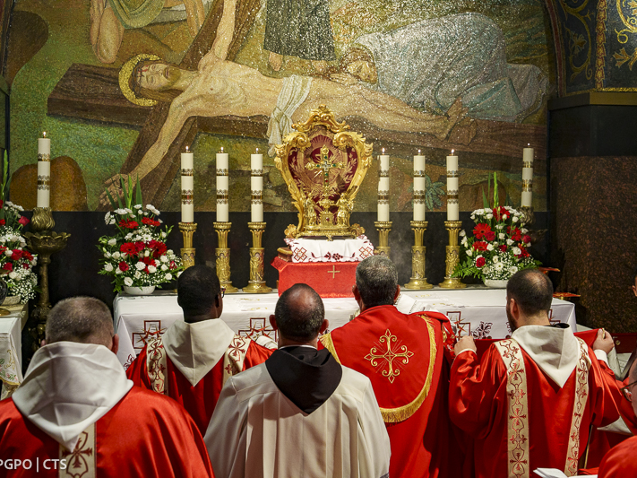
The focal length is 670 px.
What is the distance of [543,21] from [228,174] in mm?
4104

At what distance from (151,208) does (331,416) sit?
4542 millimetres

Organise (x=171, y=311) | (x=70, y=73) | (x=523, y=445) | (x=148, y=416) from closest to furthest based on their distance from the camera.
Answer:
(x=148, y=416)
(x=523, y=445)
(x=171, y=311)
(x=70, y=73)

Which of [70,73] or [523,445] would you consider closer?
[523,445]

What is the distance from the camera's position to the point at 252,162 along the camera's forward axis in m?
6.75

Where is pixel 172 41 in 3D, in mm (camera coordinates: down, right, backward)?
(-2066, -1530, -7107)

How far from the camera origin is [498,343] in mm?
3200

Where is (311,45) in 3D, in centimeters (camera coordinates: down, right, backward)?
(-212, -8, -741)

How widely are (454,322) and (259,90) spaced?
129 inches

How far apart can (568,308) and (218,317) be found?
411 centimetres

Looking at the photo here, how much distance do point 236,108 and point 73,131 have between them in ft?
5.53

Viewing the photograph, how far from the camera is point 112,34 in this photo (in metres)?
6.97

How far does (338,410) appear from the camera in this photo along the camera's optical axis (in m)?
2.46

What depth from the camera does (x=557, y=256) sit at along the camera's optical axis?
7749 mm

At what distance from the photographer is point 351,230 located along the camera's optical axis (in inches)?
269

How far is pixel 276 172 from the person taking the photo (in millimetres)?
7410

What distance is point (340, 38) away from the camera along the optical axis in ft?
24.5

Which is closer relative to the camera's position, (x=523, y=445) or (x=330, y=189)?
(x=523, y=445)

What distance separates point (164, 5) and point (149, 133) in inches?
52.7

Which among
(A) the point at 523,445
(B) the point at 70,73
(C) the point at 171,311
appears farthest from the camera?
(B) the point at 70,73

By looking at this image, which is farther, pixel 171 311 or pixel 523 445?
pixel 171 311

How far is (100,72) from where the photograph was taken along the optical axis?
22.8ft

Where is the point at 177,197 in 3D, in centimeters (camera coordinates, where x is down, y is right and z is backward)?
(-44, -149, -719)
